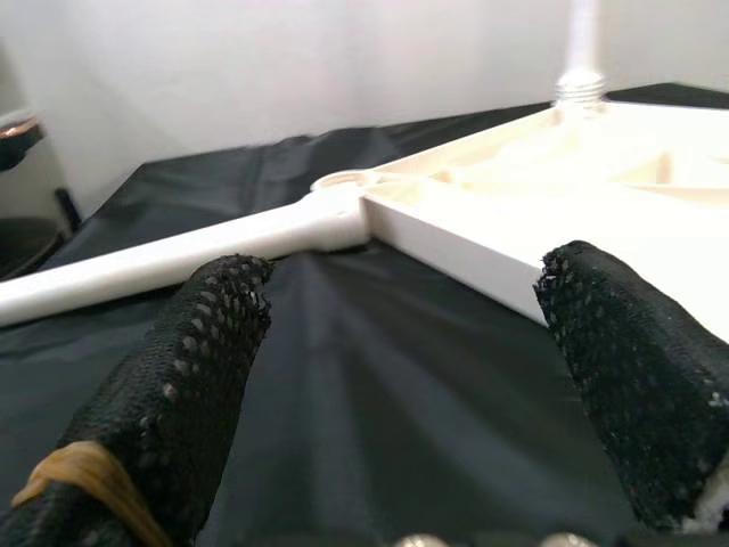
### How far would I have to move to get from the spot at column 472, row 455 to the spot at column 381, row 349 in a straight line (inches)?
around 2.7 in

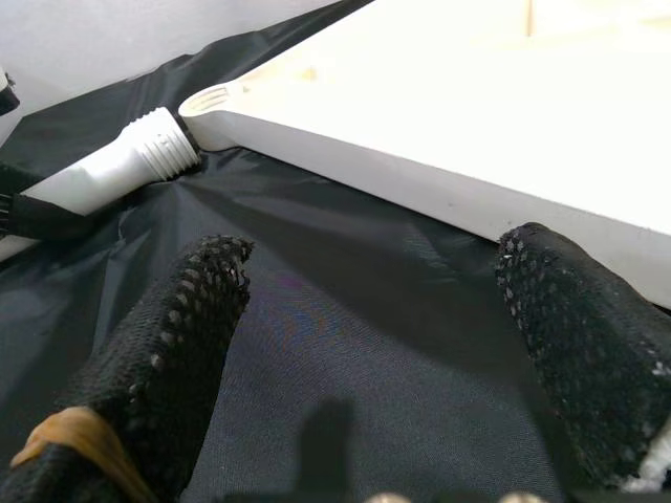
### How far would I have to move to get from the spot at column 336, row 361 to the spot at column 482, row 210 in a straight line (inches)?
around 3.2 in

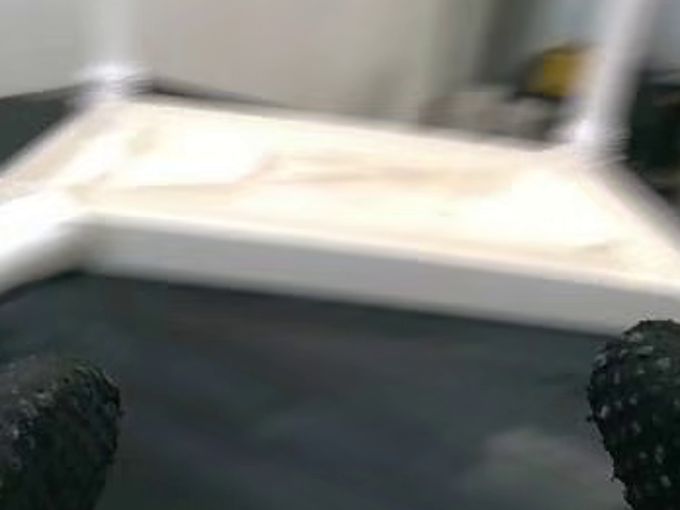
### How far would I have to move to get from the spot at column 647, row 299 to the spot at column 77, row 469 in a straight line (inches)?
around 16.4 in

